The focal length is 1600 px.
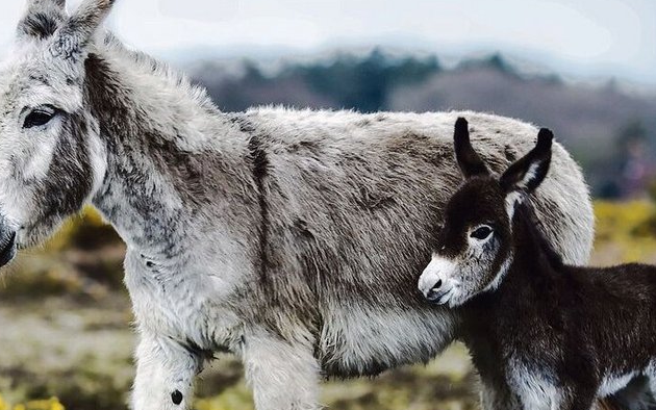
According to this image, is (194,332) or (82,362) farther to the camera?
(82,362)

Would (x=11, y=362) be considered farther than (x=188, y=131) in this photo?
Yes

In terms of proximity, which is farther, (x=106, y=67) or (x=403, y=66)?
(x=403, y=66)

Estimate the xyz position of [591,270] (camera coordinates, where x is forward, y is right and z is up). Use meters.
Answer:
(8.52, 1.38, -0.34)

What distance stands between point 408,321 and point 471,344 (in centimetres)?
57

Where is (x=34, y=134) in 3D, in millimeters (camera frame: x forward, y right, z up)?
(7765, -1429, 345)

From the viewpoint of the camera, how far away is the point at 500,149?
8.99m

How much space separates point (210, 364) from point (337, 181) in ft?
4.00

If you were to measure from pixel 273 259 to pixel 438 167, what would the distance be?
46.7 inches

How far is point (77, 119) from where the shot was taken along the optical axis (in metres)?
7.96

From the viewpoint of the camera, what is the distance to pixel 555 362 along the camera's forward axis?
26.4 ft

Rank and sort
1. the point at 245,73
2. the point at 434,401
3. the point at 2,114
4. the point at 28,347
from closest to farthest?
the point at 2,114 → the point at 434,401 → the point at 28,347 → the point at 245,73

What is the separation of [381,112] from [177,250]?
179cm

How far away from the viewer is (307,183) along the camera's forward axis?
332 inches

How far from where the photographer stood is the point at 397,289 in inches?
332

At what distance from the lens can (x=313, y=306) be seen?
8183mm

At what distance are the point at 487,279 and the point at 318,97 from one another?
5743 cm

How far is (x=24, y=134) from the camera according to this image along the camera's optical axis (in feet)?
25.4

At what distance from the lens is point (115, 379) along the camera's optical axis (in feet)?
60.9

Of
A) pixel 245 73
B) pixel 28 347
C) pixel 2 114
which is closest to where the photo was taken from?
pixel 2 114

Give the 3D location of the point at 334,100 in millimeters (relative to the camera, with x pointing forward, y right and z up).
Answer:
(65874, 265, 4271)

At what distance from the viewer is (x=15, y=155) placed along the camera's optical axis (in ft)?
25.2

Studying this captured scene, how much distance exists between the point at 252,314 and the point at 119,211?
0.88m
